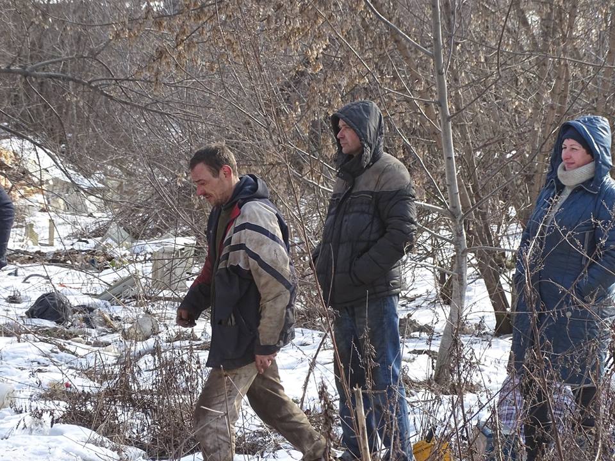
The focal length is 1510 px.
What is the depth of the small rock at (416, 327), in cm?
1584.4
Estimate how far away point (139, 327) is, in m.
14.039
